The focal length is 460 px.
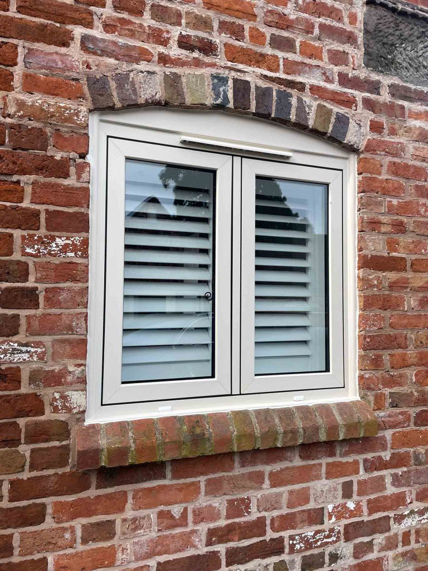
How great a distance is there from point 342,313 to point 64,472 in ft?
5.28

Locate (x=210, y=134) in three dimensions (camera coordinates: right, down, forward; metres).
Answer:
(-0.02, -0.75, 2.27)

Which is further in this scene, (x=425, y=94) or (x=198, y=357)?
(x=425, y=94)

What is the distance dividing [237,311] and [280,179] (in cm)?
76

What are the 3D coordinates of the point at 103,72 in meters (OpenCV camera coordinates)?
(-0.49, -0.95, 2.03)

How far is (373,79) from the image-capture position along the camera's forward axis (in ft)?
8.44

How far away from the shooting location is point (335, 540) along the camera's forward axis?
7.79ft

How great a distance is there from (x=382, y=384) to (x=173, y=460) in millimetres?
1220

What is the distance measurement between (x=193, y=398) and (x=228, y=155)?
1.23m

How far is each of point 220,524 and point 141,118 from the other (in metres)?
1.95

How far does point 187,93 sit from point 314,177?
2.70ft

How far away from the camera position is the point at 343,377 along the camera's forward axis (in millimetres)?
2520

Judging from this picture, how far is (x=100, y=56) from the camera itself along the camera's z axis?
204 centimetres

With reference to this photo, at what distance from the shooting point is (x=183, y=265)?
2271 mm

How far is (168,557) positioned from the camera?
206cm

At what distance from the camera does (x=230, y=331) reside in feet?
7.55

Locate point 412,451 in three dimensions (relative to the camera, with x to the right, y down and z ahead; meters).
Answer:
(1.12, 0.94, 2.58)

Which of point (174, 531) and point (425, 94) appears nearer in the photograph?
point (174, 531)

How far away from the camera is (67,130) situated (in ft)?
6.48

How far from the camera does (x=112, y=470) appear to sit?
1991 millimetres
